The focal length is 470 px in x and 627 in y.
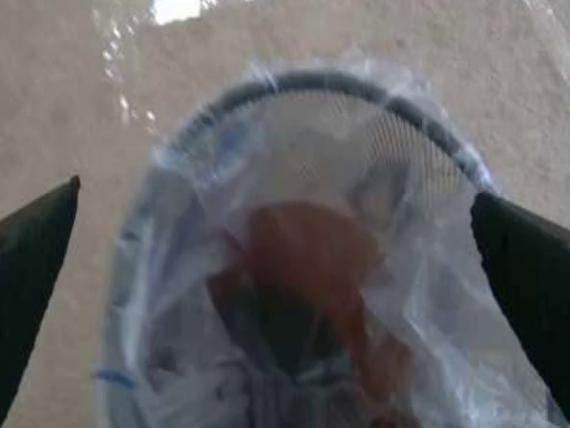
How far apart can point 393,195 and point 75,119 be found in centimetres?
39.6

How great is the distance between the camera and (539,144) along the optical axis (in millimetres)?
636

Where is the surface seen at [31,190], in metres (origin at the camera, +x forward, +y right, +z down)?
(0.492, -0.282, -0.020)

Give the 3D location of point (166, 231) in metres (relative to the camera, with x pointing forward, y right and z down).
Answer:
(0.245, -0.063, 0.007)

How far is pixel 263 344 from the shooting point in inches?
16.01

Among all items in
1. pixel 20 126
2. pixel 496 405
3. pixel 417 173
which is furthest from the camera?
pixel 20 126

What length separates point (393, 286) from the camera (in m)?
0.312

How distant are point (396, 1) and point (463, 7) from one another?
101 mm

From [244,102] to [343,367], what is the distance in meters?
0.225

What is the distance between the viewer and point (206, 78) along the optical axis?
579mm

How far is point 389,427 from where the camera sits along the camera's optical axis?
33.5cm

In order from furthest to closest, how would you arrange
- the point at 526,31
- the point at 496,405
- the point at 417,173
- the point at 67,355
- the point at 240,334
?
the point at 526,31, the point at 67,355, the point at 240,334, the point at 417,173, the point at 496,405

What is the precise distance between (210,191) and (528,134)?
1.719 ft

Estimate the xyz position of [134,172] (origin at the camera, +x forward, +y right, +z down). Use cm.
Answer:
(52.3, -17.4, -3.6)

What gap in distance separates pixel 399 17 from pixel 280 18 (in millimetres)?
171

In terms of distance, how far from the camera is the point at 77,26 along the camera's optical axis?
0.571 m

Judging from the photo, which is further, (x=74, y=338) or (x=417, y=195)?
(x=74, y=338)

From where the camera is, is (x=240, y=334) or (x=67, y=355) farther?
(x=67, y=355)

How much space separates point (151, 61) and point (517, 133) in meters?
0.479

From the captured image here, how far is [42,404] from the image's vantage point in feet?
1.399

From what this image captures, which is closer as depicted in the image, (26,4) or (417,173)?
(417,173)

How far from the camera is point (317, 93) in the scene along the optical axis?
0.271m

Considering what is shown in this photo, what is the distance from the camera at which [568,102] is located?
66.9cm
